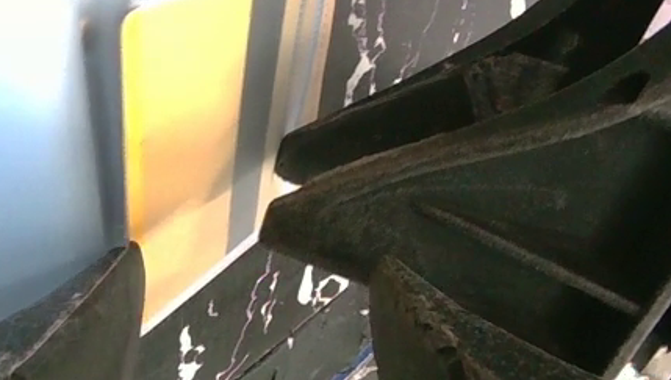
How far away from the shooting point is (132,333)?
0.437 ft

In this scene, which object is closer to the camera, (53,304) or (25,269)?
(53,304)

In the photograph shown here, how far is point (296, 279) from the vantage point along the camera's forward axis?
0.25m

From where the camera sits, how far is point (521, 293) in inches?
6.13

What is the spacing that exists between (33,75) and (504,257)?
10.3 centimetres

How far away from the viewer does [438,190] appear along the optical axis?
0.14 m

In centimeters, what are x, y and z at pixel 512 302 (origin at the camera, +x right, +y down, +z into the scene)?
(3.9, 2.5, 15.7)

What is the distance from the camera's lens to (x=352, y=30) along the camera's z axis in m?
0.21

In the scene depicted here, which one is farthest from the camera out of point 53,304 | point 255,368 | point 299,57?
point 255,368

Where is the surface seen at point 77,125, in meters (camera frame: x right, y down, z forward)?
(-0.048, -0.012, 0.121)

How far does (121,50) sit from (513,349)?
0.268 ft

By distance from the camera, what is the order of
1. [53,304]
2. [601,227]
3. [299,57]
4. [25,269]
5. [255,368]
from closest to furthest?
1. [53,304]
2. [25,269]
3. [601,227]
4. [299,57]
5. [255,368]

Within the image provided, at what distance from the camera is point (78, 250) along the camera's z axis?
135 millimetres

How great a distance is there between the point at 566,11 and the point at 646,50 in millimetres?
41

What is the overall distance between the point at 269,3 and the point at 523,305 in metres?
0.09

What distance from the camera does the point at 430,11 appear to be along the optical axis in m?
0.25

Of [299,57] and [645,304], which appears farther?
[299,57]

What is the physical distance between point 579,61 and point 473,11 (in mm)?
114

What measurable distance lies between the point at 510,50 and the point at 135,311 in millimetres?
110

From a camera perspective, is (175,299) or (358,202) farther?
(175,299)

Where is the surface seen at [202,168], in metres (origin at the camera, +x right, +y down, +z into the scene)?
(-0.031, -0.005, 0.156)

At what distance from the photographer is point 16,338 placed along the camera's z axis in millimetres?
89

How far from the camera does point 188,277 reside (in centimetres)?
17.5
